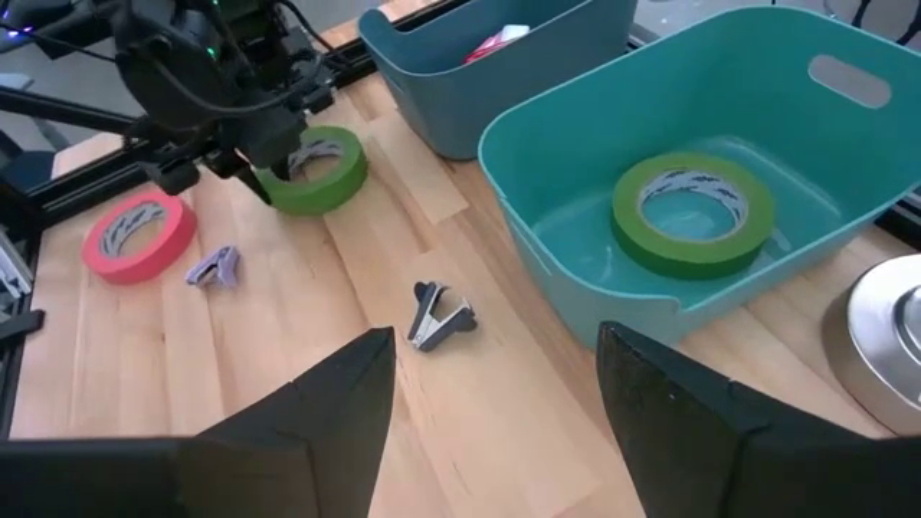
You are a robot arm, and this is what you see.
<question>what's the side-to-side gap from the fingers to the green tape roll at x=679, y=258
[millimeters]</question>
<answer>158 mm right.</answer>
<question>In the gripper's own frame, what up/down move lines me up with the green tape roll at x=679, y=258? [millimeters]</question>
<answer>65 mm down.</answer>
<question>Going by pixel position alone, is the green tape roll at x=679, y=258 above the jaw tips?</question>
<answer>Yes.</answer>
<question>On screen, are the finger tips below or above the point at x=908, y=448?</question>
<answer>Above.</answer>
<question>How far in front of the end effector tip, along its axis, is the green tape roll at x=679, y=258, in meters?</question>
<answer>0.234 m.</answer>
